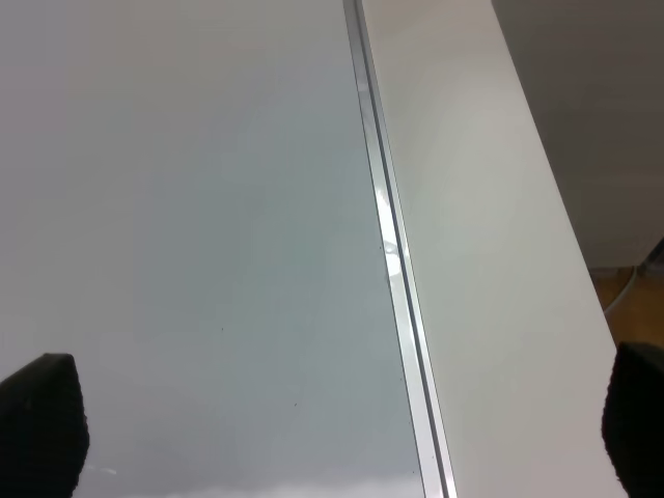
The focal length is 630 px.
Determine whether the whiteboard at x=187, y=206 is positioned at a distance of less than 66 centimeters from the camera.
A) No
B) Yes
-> B) Yes
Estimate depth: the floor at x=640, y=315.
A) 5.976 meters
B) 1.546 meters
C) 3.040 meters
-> B) 1.546 meters
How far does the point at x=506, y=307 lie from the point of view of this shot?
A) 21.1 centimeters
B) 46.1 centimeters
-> B) 46.1 centimeters
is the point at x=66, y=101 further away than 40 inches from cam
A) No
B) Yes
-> A) No
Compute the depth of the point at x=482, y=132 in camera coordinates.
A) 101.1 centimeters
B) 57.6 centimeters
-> B) 57.6 centimeters
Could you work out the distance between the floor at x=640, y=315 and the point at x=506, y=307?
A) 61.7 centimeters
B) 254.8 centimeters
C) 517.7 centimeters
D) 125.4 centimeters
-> D) 125.4 centimeters
